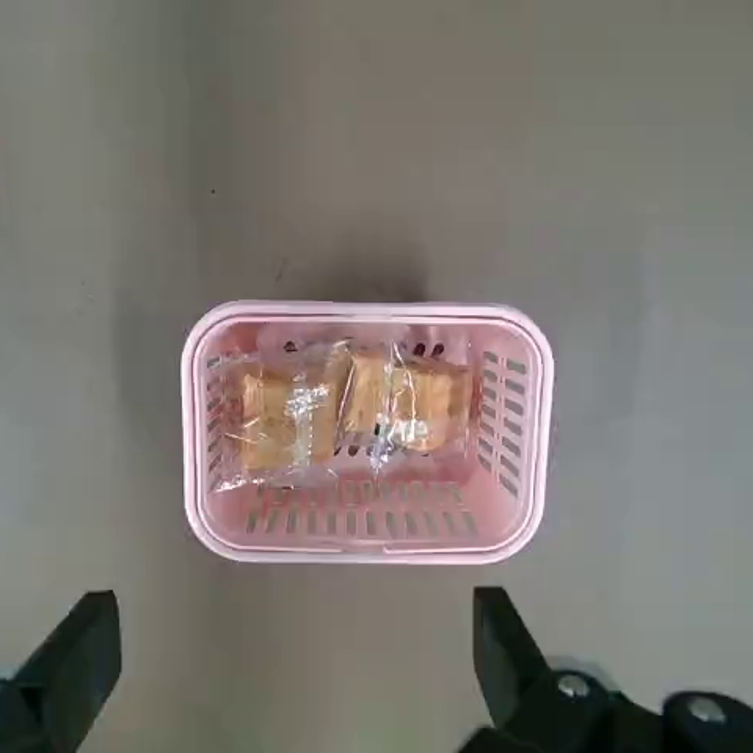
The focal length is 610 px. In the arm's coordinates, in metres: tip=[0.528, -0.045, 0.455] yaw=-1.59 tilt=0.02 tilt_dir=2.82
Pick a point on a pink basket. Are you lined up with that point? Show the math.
Pink basket: pixel (469, 510)
Where the gripper would land: (328, 390)
Error right in the picture: about 0.112 m
Error up in the picture: about -0.096 m
Picture right, in the arm's axes = (cos(yaw), sin(yaw)) = (cos(-1.59), sin(-1.59)) = (-0.019, -1.000)
Picture up, in the arm's axes = (-sin(yaw), cos(yaw)) = (1.000, -0.019)
Move = error right * picture right + error up * picture up = 0.112 * (-0.019, -1.000) + (-0.096) * (1.000, -0.019) = (-0.098, -0.110) m
Target = tip + move = (0.528, -0.045) + (-0.098, -0.110) = (0.430, -0.155) m
Length of the move = sqrt((-0.098)^2 + (-0.110)^2) = 0.147 m
Lined up (within 0.02 m)? 0.147 >= 0.02, so no
